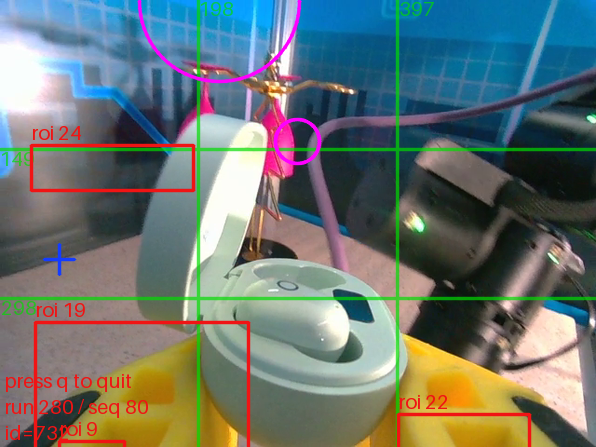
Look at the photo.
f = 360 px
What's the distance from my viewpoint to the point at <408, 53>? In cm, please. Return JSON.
{"answer_cm": 68.9}
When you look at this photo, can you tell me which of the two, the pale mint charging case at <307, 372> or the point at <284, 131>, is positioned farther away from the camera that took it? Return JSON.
{"answer": "point at <284, 131>"}
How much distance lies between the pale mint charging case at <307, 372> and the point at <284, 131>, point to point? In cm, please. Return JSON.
{"answer_cm": 59.1}
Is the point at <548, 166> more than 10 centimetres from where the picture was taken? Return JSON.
{"answer": true}
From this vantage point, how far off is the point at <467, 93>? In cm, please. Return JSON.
{"answer_cm": 65.0}
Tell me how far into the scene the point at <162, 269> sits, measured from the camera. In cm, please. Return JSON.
{"answer_cm": 5.3}
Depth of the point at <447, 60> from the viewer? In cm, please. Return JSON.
{"answer_cm": 65.5}
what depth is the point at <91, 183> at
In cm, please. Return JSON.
{"answer_cm": 58.0}
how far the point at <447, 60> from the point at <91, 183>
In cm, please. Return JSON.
{"answer_cm": 65.2}
